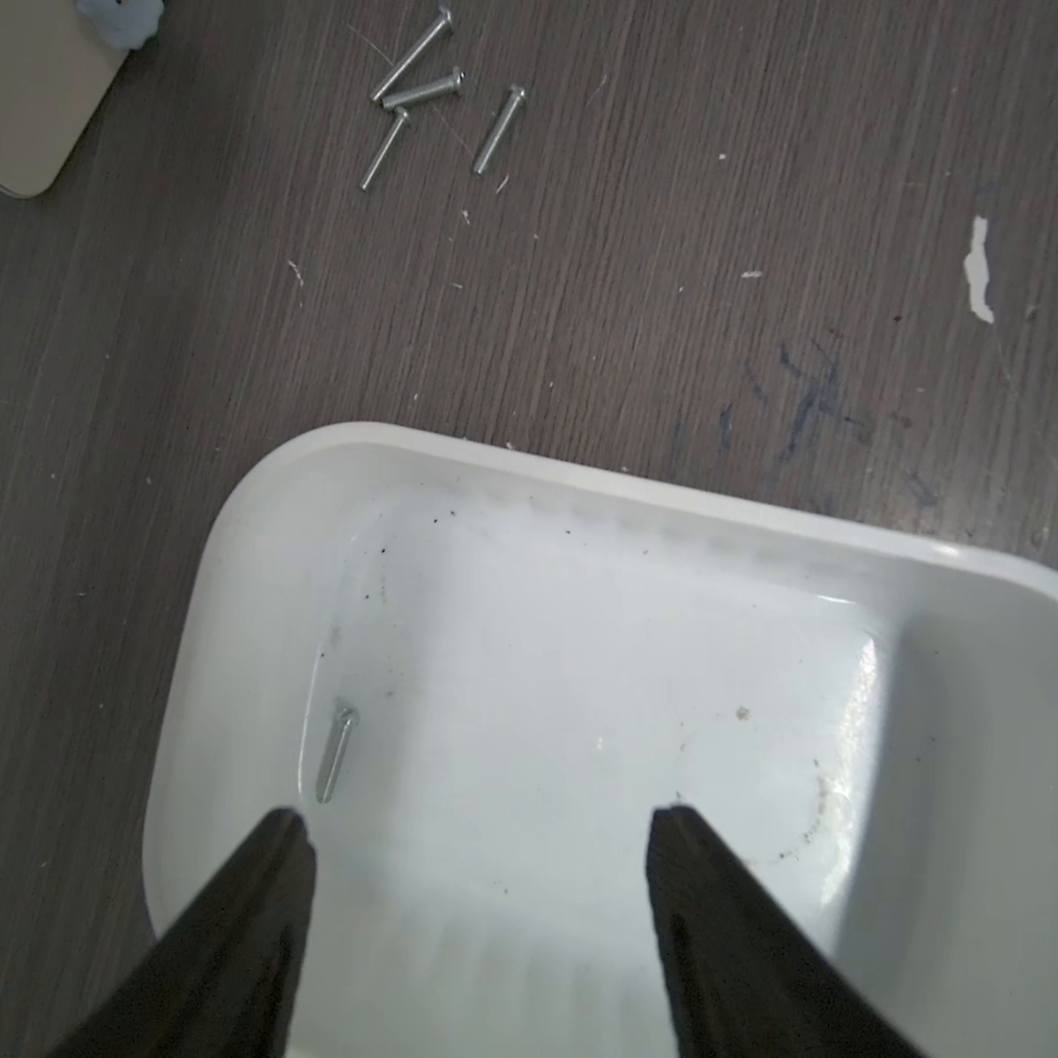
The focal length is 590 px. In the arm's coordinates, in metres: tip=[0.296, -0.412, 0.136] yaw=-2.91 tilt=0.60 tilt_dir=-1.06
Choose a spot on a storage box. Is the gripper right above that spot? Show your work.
Storage box: pixel (1028, 716)
Spot straight below the gripper: (527, 700)
Error right in the picture ≈ 0.138 m
Error up in the picture ≈ 0.005 m (as if seen from straight overhead; perspective puts the point's pixel below the landing spot)
Picture right, in the arm's axes = (cos(yaw), sin(yaw)) = (cos(-2.91), sin(-2.91)) = (-0.973, -0.230)
Picture up, in the arm's axes = (-sin(yaw), cos(yaw)) = (0.230, -0.973)
Move = error right × picture right + error up × picture up = 0.138 × (-0.973, -0.230) + 0.005 × (0.230, -0.973) = (-0.133, -0.037) m
Target = tip + move = (0.296, -0.412) + (-0.133, -0.037) = (0.163, -0.449) m
Length of the move = √((-0.133)² + (-0.037)²) = 0.138 m
Lined up (within 0.02 m)? 0.138 ≥ 0.02, so no
